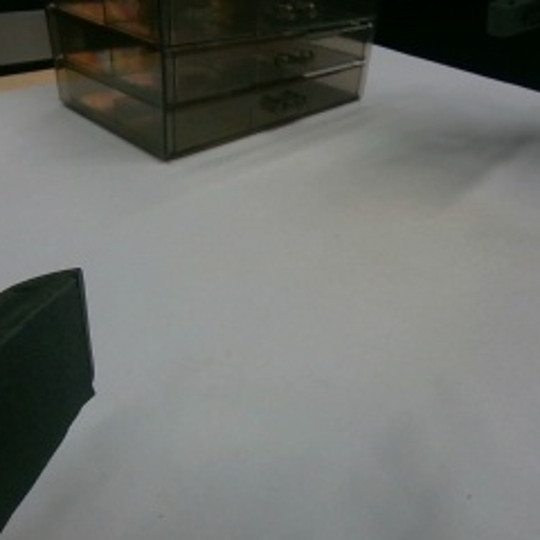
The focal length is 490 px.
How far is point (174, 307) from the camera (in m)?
0.213
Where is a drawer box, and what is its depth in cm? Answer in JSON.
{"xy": [178, 75], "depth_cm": 29.6}
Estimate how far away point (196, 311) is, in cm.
21.3
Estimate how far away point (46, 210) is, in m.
0.263
